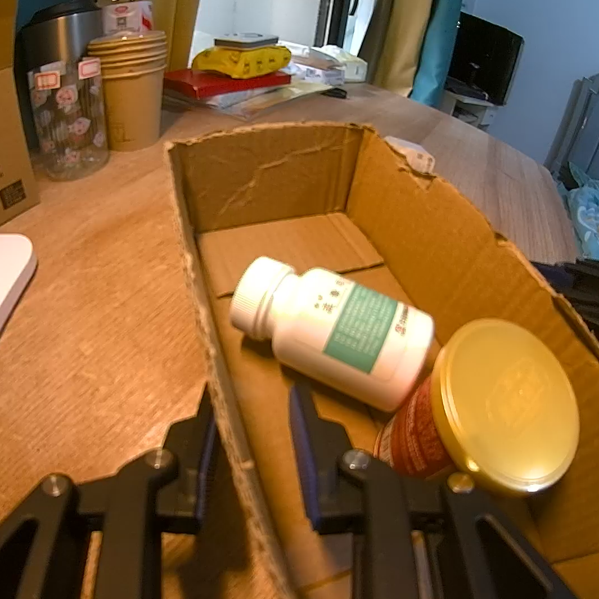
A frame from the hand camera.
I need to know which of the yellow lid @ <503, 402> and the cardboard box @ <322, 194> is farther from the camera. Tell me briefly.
The more distant is the cardboard box.

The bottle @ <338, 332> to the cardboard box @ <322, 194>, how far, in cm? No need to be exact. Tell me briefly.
approx 13 cm

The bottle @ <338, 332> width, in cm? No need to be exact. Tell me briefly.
I'd say 4 cm.

